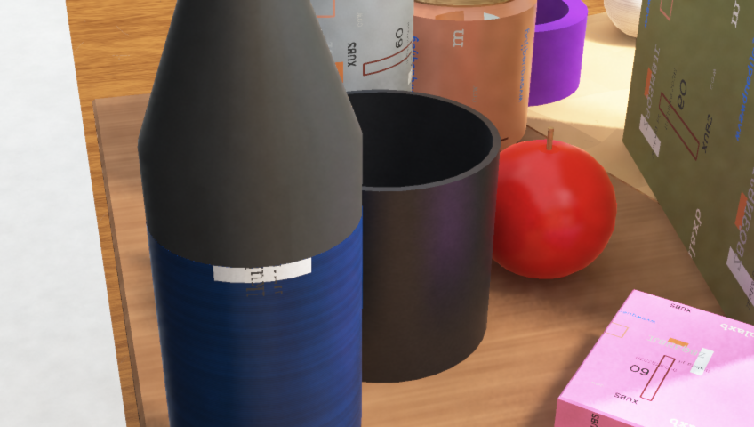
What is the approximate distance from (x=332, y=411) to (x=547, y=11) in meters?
0.445

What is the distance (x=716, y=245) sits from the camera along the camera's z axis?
0.452 meters

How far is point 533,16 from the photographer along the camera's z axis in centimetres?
55.2

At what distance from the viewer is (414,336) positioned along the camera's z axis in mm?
396

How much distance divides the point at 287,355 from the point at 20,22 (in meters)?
3.297

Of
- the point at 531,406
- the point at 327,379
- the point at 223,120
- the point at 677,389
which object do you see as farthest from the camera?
the point at 531,406

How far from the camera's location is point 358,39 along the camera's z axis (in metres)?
0.460

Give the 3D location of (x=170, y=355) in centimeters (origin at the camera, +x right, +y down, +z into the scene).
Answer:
(-5.8, 4.0, 29.2)

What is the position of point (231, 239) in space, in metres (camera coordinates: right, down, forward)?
(-0.037, 0.007, 0.259)

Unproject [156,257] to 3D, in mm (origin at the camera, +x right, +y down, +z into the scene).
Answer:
(-59, 12, 277)

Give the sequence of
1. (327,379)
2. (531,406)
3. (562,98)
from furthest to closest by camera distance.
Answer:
(562,98) > (531,406) > (327,379)

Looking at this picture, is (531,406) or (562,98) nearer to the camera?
(531,406)

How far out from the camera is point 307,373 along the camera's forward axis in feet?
0.936

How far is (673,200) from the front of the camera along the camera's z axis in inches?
19.96

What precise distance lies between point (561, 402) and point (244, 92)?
17.3cm

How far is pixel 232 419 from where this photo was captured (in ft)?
0.947

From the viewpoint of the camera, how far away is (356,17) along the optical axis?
45.4cm

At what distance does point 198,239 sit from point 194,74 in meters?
0.042

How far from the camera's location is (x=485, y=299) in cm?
41.9

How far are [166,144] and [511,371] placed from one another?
0.669 feet

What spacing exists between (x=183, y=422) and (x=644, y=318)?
0.187 m

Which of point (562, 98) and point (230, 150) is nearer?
point (230, 150)
